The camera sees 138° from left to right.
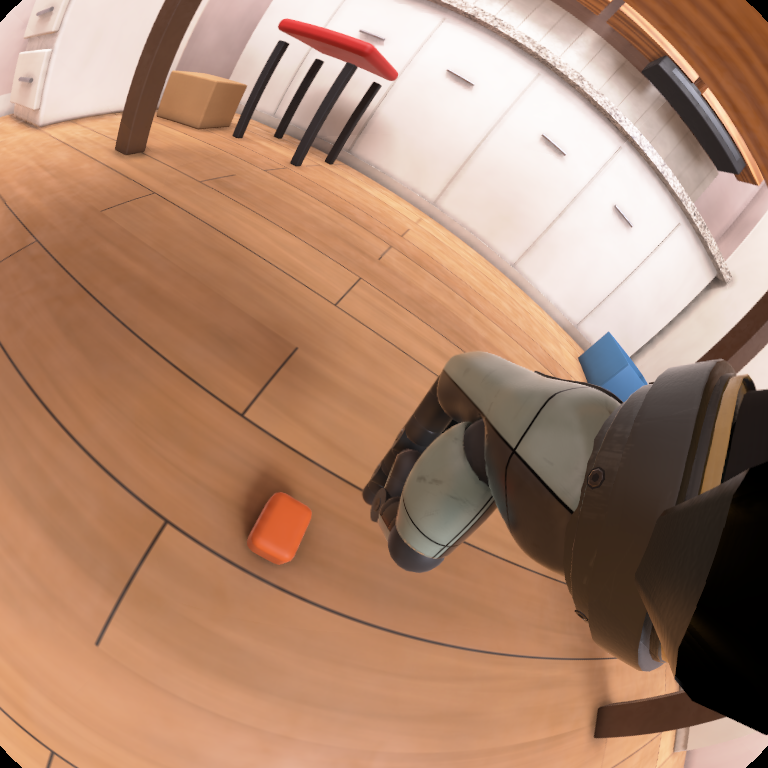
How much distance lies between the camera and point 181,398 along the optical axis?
0.249 m

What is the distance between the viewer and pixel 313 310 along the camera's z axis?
42.3 centimetres

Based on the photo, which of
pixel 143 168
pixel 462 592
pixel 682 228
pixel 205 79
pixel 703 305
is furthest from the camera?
pixel 703 305

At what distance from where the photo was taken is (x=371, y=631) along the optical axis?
0.212 m

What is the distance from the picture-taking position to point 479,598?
0.926 ft

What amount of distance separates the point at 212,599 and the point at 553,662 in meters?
0.414

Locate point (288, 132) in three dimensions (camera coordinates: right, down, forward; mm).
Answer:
(-422, -1111, 1054)

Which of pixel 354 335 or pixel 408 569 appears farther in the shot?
pixel 354 335

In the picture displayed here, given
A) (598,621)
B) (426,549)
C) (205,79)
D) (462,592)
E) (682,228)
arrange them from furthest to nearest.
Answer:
(682,228) → (205,79) → (462,592) → (426,549) → (598,621)

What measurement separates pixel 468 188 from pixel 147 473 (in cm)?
133.8

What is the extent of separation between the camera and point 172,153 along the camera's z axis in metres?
0.500

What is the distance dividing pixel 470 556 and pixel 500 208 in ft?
4.112

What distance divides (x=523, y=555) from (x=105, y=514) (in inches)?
18.01

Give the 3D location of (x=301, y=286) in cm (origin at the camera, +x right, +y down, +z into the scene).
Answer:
(-12.1, -14.3, 44.1)

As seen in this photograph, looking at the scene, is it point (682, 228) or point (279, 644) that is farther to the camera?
point (682, 228)

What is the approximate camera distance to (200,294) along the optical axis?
329 mm

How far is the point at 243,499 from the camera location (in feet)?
0.760

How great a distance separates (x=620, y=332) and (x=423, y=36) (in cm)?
157.9

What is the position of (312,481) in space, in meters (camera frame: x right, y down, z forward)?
(-0.065, 0.089, 0.277)

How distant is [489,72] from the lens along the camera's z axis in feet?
2.432

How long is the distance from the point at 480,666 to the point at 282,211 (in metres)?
0.787

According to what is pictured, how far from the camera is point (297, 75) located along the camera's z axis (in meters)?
0.876

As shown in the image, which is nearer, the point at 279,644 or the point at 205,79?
the point at 279,644
